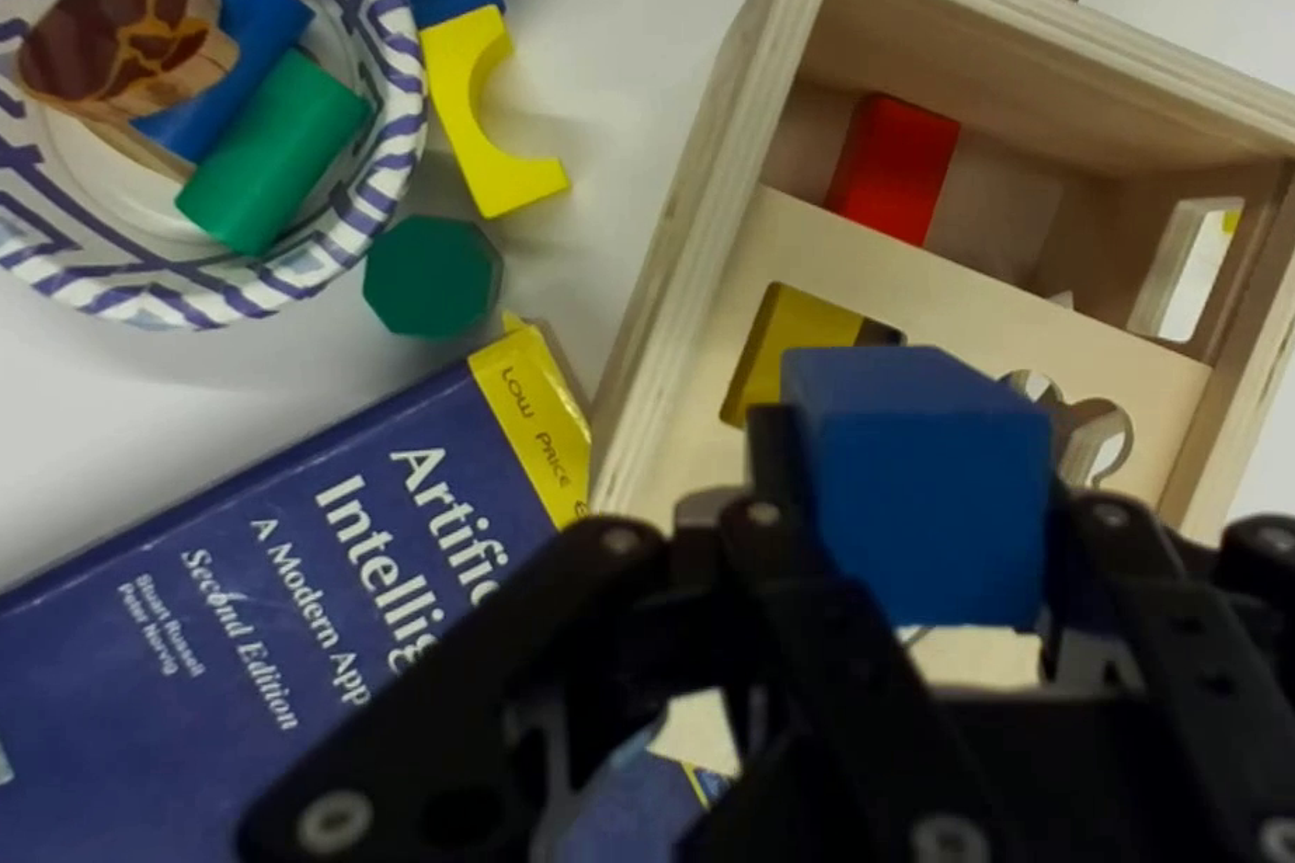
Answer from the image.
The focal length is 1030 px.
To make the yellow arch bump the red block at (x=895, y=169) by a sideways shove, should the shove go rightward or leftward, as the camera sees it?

Rightward

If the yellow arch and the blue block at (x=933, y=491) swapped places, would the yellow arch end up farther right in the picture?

Yes

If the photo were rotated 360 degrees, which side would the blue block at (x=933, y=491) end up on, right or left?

Right

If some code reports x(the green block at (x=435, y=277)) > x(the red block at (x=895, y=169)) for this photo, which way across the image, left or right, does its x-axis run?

Left

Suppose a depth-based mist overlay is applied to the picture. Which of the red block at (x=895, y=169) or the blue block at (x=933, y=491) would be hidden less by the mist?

The blue block

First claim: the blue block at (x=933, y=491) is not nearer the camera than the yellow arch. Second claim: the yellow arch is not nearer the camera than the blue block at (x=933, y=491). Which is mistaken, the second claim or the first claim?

The first claim

